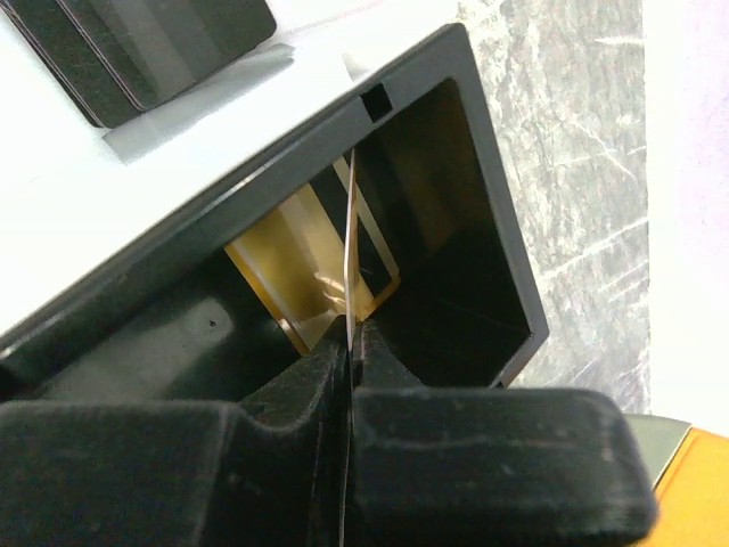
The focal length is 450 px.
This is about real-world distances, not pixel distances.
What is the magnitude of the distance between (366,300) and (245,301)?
6.0 cm

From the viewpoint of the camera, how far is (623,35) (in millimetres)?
304

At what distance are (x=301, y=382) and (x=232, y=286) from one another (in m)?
0.09

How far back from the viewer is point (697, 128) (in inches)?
13.77

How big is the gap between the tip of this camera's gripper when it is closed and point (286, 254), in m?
0.05

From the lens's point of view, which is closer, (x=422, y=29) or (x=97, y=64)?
(x=97, y=64)

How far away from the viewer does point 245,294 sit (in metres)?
0.17

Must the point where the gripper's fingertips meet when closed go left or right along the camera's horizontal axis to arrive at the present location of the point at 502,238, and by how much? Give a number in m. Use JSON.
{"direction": "right", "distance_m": 0.047}

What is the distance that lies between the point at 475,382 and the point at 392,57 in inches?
4.53

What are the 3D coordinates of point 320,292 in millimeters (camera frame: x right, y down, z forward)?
(-22, 9, 188)

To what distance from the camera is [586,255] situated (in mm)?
343

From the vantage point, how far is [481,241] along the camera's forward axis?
0.515 ft

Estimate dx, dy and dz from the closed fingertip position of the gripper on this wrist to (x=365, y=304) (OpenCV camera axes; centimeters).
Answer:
(-0.1, -0.1, 6.3)

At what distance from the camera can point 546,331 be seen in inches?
6.96

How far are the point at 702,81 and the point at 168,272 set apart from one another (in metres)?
0.40

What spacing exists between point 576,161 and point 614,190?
66mm

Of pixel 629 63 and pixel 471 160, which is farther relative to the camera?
pixel 629 63

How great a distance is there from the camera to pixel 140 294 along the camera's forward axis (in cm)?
8.2

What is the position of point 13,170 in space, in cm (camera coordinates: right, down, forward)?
(-10.1, -2.8, 12.4)

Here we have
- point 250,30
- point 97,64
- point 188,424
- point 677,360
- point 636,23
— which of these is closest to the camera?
point 188,424

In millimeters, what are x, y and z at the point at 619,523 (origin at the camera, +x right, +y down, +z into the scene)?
(16, 16, 28)

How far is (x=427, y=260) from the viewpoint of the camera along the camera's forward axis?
19.1 cm

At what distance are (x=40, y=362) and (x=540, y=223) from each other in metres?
0.28

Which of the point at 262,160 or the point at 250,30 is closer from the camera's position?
the point at 262,160

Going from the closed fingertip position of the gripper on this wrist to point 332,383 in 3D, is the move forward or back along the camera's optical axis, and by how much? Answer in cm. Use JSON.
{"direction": "back", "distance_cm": 5.6}

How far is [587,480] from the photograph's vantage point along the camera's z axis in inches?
1.17

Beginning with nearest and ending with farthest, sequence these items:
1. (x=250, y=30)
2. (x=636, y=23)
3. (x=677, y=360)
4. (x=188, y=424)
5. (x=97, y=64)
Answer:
(x=188, y=424) < (x=97, y=64) < (x=250, y=30) < (x=636, y=23) < (x=677, y=360)
